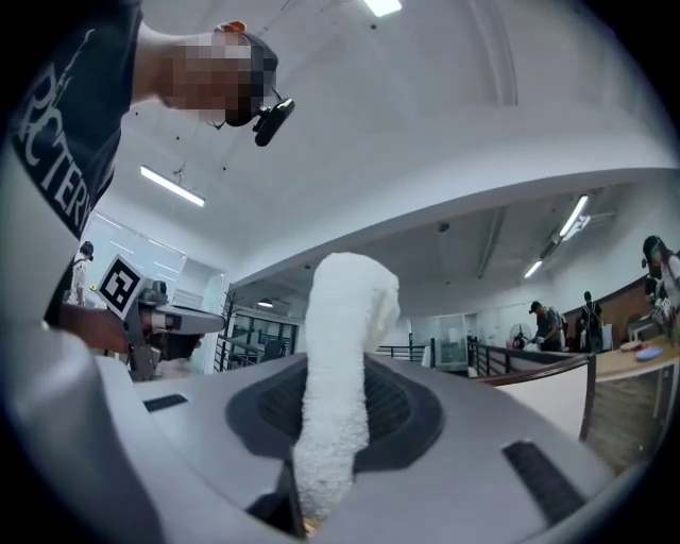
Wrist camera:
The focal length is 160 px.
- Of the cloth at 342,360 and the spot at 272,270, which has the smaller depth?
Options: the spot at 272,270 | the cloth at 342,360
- the cloth at 342,360
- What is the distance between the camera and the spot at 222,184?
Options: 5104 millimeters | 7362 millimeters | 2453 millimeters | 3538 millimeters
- 2453 millimeters
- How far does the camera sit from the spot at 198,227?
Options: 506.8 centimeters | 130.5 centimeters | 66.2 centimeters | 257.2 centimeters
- 257.2 centimeters
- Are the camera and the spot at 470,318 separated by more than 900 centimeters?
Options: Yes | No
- No
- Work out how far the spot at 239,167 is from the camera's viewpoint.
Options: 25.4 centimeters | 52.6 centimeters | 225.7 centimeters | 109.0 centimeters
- 225.7 centimeters
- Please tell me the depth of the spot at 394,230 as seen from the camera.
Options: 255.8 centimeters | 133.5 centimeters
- 133.5 centimeters
